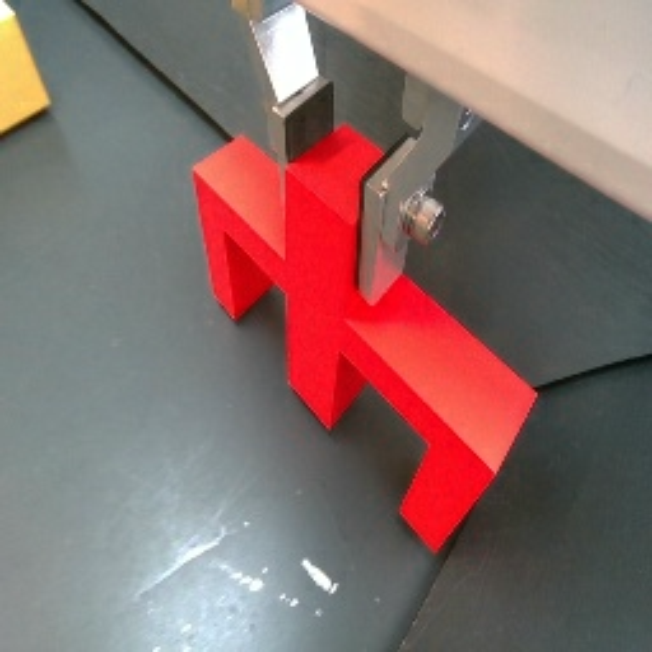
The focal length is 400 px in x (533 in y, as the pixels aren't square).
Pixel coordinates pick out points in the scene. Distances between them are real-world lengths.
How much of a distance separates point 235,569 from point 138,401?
0.083m

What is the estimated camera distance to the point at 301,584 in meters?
0.176

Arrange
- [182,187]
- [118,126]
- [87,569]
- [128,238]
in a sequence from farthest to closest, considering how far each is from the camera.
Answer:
[118,126] > [182,187] > [128,238] > [87,569]

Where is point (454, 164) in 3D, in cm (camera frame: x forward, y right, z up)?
(22.1, 7.6, 6.8)

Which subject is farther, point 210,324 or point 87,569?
point 210,324

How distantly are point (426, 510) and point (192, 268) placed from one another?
0.171 metres

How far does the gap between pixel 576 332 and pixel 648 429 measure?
0.045 m

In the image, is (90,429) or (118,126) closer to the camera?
(90,429)

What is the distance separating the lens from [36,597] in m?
0.166

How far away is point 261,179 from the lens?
17.8 cm

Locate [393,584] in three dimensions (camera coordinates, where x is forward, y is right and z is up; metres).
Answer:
(0.178, 0.034, -0.088)

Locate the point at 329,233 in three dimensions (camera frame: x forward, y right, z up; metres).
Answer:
(0.128, 0.004, 0.022)

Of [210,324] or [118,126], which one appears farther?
[118,126]

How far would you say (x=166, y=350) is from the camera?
22.1cm

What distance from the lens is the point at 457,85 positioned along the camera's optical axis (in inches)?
2.92

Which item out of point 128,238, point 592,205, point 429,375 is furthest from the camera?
point 128,238

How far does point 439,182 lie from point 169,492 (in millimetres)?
189

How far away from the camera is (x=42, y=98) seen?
0.958ft

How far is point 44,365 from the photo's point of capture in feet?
0.694

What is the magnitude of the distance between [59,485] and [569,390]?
25.4 cm

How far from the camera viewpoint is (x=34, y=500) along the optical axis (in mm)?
183

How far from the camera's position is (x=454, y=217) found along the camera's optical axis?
0.223 metres

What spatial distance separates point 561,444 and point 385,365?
0.108 metres
